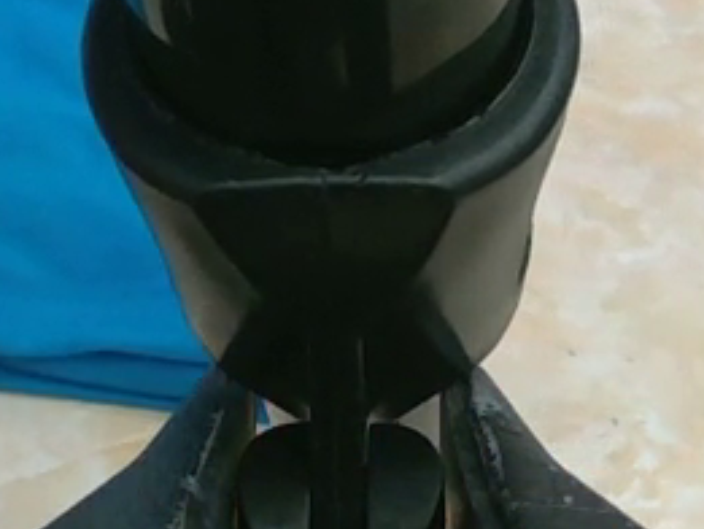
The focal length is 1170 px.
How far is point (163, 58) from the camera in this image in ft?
0.288

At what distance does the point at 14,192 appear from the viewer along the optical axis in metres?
0.377

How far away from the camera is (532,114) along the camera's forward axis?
9.4 cm

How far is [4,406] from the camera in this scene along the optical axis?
338 mm

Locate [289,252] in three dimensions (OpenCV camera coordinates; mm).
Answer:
(-5, -1, 95)

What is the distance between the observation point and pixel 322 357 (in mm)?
105

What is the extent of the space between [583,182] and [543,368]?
98mm

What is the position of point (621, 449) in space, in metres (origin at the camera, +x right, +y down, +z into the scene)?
(0.078, 0.053, 0.337)

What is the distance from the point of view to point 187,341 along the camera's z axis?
32.6 centimetres

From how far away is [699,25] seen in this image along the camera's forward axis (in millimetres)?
522

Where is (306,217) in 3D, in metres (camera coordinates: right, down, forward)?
(-0.004, -0.004, 0.092)

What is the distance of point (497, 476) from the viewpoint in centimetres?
10.9

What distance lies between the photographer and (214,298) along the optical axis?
102 mm

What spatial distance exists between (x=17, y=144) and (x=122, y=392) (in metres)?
0.108

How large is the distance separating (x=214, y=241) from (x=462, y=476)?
0.043 metres
